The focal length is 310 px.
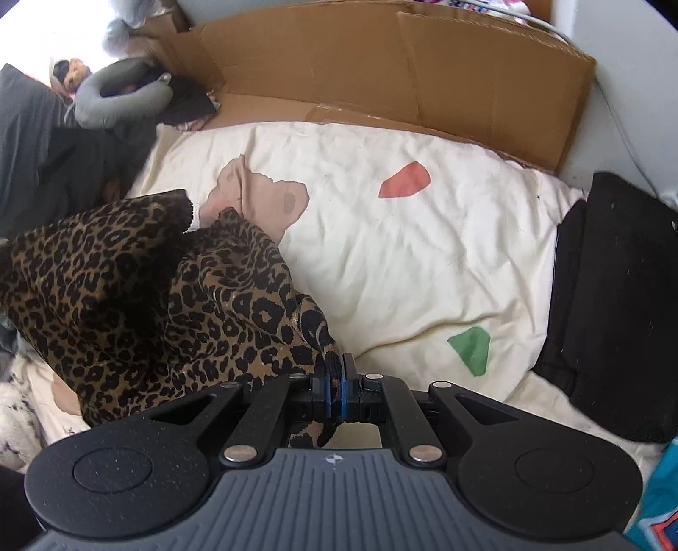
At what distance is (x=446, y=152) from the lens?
374mm

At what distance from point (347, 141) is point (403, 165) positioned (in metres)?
0.097

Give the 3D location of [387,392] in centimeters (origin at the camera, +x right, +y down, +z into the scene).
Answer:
(1.4, 3.1, 8.9)

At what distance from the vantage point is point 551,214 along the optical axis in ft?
0.983

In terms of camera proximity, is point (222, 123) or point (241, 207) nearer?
point (241, 207)

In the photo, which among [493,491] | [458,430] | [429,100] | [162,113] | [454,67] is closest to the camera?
[493,491]

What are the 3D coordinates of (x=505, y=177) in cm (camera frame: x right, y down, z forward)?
(20.1, -13.3, 33.4)

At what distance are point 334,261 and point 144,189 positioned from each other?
0.409 m

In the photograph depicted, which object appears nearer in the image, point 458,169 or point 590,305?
point 590,305

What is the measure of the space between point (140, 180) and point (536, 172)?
64.9 cm

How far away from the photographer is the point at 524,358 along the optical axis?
25.9 centimetres

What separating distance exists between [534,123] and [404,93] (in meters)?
0.199

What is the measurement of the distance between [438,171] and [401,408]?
1.168ft

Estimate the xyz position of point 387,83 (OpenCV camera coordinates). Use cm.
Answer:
(7.0, -31.1, 41.0)

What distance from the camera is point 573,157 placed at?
0.314m

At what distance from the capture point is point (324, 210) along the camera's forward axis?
38.4 centimetres

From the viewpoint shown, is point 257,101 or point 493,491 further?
point 257,101

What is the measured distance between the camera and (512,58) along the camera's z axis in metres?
0.253

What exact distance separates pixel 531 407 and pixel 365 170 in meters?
0.337

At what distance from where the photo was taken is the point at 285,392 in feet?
0.287

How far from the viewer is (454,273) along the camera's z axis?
1.023 feet

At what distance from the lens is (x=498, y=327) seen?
0.912 feet

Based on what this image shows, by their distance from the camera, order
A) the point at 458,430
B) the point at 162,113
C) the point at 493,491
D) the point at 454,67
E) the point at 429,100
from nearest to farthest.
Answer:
the point at 493,491
the point at 458,430
the point at 454,67
the point at 429,100
the point at 162,113
